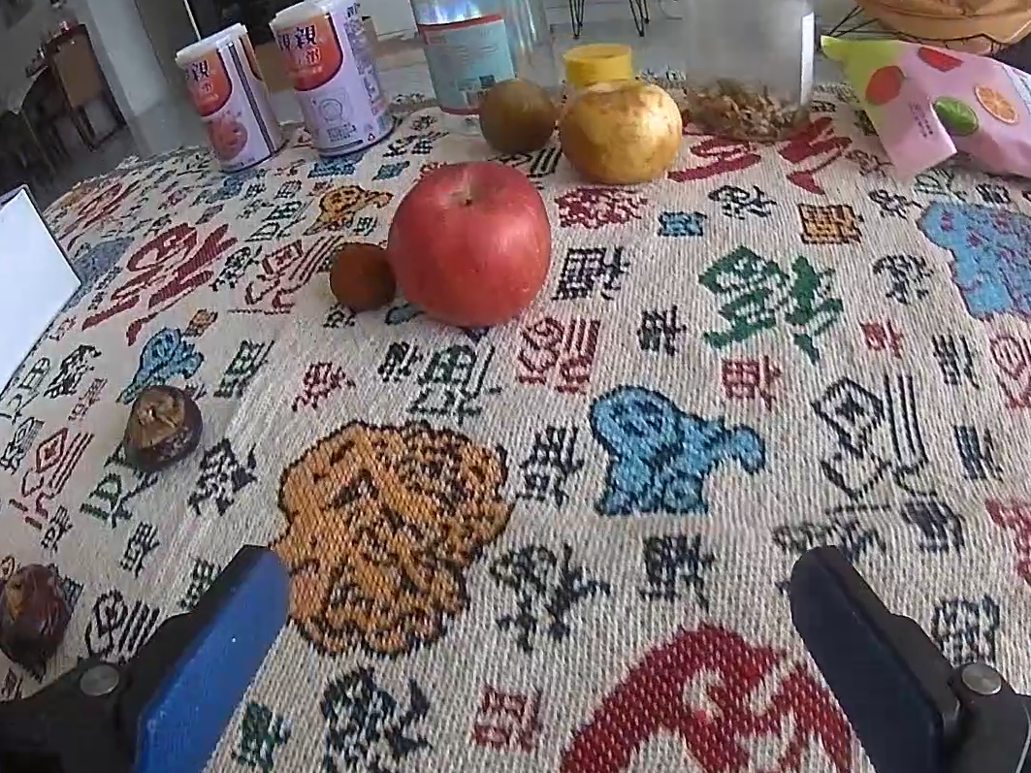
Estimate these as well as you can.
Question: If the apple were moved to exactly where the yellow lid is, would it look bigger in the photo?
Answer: no

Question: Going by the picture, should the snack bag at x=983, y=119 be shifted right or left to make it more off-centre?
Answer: right

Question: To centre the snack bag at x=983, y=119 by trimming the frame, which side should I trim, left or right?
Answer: left

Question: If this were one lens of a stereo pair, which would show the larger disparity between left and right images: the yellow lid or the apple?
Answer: the apple

